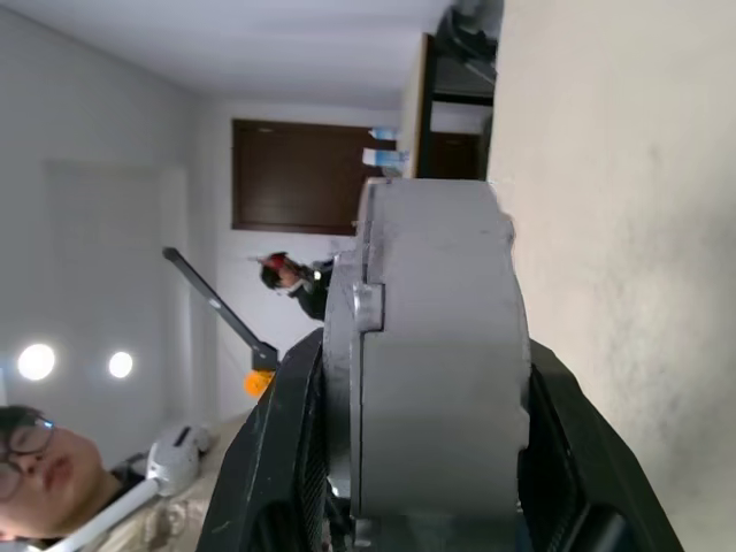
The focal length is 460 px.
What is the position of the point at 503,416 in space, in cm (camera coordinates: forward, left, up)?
(6.8, -2.1, -2.1)

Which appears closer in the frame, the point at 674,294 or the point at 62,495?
the point at 674,294

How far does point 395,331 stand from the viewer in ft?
0.23

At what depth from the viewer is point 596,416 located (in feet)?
0.22

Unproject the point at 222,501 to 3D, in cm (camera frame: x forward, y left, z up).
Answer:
(6.1, 1.9, -3.1)

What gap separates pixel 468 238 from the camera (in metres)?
0.08

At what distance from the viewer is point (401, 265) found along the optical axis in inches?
3.00

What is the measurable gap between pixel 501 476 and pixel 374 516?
0.069ft

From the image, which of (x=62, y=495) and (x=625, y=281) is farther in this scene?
(x=62, y=495)

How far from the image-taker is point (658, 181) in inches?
10.82

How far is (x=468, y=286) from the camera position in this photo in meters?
0.07

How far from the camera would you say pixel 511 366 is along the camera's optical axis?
0.07 m

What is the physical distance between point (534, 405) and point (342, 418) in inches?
1.24

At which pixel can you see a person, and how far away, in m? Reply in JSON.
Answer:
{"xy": [36, 467], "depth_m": 0.580}

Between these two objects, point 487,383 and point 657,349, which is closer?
point 487,383

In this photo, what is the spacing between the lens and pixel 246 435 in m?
0.07

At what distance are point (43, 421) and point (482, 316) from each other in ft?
2.46
